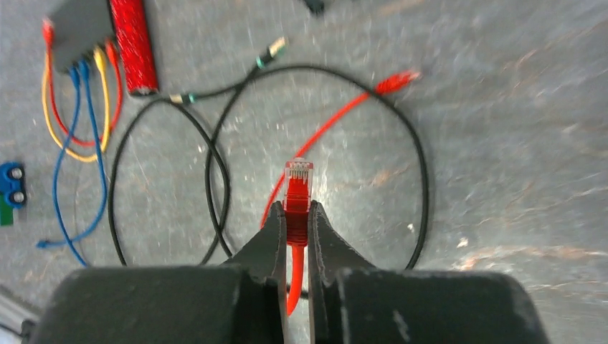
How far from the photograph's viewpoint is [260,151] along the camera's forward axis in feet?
1.250

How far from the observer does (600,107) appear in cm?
24.3

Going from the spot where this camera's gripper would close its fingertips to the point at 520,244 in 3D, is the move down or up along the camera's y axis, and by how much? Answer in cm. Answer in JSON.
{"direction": "down", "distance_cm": 4.6}

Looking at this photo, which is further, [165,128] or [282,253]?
[165,128]

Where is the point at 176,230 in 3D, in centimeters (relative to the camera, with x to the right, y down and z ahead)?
(-18.4, 8.3, 44.8)

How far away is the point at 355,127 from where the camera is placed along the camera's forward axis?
0.328 meters

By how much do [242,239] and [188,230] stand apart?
9.3 centimetres

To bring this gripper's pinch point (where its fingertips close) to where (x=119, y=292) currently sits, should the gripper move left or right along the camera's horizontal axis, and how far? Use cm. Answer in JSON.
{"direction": "left", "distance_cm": 1.8}

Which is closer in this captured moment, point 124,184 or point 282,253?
point 282,253

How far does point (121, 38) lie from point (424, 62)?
1.318 ft

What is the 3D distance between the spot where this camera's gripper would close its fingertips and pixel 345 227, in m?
0.199

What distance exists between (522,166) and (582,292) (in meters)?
0.112

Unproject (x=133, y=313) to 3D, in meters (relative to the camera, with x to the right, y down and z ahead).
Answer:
(-0.017, 0.014, 0.031)

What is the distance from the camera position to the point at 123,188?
495 mm

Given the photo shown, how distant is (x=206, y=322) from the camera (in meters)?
0.031

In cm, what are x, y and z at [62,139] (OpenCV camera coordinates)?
(-44.1, -6.2, 56.4)

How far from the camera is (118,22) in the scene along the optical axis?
1.412ft

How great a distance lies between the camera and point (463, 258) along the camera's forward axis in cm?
28.8

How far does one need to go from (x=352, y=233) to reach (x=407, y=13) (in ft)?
0.753

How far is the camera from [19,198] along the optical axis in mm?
622

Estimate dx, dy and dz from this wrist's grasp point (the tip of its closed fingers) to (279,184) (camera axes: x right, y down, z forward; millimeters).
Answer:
(-27, -4, 222)

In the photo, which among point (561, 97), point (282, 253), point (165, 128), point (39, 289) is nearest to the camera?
point (282, 253)

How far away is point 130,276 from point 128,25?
0.503 metres

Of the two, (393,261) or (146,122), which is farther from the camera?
(146,122)

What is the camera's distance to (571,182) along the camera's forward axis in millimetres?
252

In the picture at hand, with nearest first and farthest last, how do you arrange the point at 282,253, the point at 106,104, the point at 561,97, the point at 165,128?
the point at 282,253 < the point at 561,97 < the point at 165,128 < the point at 106,104

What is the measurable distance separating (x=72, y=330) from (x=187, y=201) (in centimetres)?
43.0
